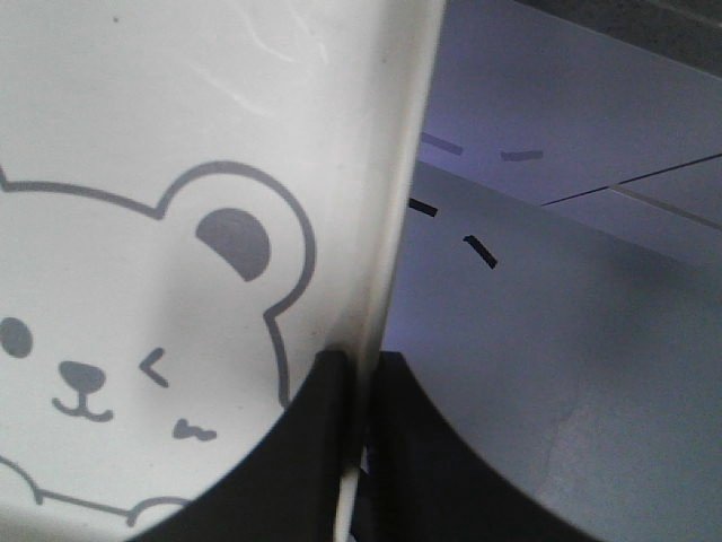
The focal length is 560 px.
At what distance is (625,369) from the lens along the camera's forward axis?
107.0 centimetres

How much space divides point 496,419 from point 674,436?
1.077 feet

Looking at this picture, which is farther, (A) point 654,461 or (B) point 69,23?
(A) point 654,461

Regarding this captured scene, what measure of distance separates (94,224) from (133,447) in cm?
5.9

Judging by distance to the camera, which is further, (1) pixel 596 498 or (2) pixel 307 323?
(1) pixel 596 498

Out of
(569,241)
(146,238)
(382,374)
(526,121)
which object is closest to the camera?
(382,374)

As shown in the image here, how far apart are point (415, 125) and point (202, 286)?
6.1 centimetres

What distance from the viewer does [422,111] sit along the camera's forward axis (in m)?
0.115

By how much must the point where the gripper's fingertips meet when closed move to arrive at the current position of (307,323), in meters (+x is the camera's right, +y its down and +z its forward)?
(-0.013, -0.013, 0.010)

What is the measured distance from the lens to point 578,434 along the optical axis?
1077 millimetres

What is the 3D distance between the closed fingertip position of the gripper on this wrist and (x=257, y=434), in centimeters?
3.6

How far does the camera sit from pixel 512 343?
108.7cm

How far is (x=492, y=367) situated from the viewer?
1090mm

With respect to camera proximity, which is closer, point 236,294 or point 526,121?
point 236,294

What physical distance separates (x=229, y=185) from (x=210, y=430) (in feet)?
0.205

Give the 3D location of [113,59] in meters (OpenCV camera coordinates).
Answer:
(-0.053, -0.041, 0.121)

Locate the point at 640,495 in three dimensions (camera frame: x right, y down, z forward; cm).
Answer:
(52.7, 46.3, 106.8)

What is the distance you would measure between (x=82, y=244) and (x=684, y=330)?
114.9cm

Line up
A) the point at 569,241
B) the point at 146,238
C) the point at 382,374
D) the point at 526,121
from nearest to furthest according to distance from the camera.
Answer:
the point at 382,374, the point at 146,238, the point at 526,121, the point at 569,241

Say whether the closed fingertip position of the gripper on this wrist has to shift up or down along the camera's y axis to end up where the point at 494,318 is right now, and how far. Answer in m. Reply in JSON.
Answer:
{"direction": "down", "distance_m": 0.103}

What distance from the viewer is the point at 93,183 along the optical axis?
5.05 inches

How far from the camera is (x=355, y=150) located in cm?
12.0

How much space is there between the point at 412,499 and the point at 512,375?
1.081 meters

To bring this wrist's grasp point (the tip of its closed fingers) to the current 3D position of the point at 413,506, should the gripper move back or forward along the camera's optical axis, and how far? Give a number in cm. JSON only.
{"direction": "back", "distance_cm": 5.5}

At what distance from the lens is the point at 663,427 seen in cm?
106.5

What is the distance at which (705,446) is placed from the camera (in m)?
1.052

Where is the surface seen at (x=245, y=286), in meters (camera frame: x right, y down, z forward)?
(-0.027, 0.008, 0.130)
